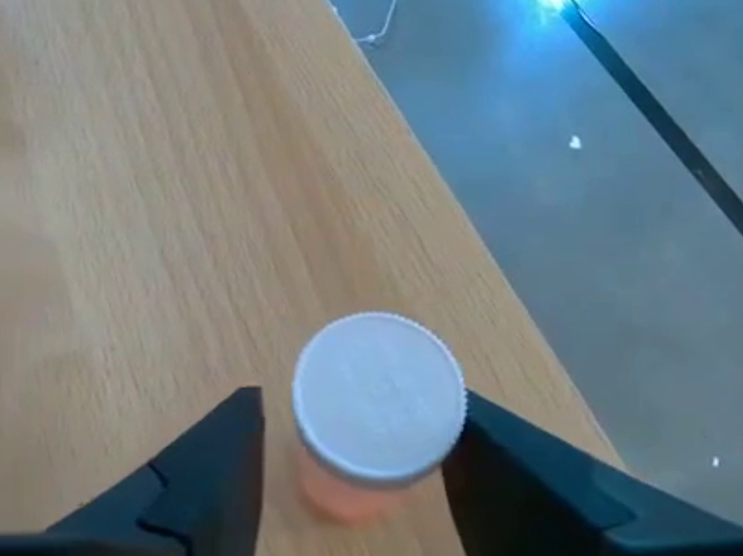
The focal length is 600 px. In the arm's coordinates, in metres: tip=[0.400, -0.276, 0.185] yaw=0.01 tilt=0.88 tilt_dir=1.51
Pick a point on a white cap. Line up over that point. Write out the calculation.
White cap: at (375, 412)
Going straight down, the gripper lands at: (361, 410)
Gap right in the image ≈ -0.002 m
Gap up in the image ≈ -0.007 m
Image right, in the arm's axes = (cos(yaw), sin(yaw)) = (cos(0.01), sin(0.01)) = (1.000, 0.010)
Image up, in the arm's axes = (-sin(yaw), cos(yaw)) = (-0.010, 1.000)
Move = gap right * image right + gap up * image up = -0.002 * (1.000, 0.010) + (-0.007) * (-0.010, 1.000) = (-0.002, -0.007) m
Goal = tip + move = (0.400, -0.276) + (-0.002, -0.007) = (0.398, -0.283) m
Length of the move = sqrt((-0.002)^2 + (-0.007)^2) = 0.007 m
Lined up already (within 0.02 m)? 0.007 < 0.02, so yes
